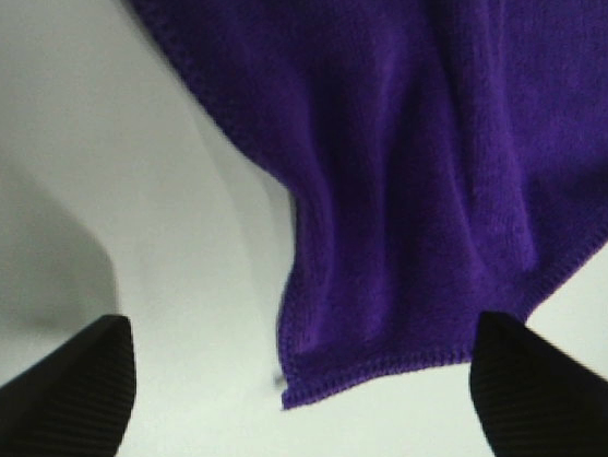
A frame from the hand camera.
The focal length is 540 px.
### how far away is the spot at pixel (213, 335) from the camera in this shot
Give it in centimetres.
15.2 centimetres.

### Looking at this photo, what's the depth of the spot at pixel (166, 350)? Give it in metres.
0.147 metres.

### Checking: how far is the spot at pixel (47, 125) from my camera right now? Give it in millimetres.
117 millimetres.

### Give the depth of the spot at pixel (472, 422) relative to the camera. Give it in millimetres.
216 millimetres.

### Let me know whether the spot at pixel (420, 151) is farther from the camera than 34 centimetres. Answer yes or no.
No.

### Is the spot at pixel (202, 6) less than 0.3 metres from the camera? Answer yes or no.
Yes.

